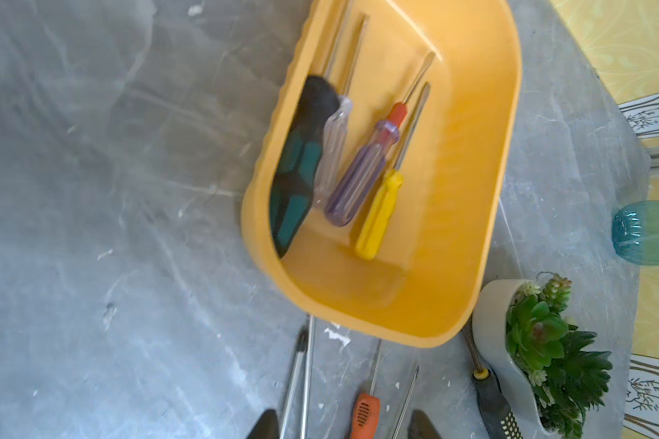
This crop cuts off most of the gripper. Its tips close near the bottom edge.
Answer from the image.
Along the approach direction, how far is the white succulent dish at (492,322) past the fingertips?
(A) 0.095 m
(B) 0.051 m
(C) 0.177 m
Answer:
(C) 0.177 m
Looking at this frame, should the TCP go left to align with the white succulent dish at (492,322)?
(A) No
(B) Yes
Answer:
(A) No
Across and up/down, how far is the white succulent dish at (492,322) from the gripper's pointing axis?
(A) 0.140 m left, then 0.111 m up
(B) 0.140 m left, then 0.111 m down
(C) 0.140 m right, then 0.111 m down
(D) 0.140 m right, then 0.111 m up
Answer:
(C) 0.140 m right, then 0.111 m down
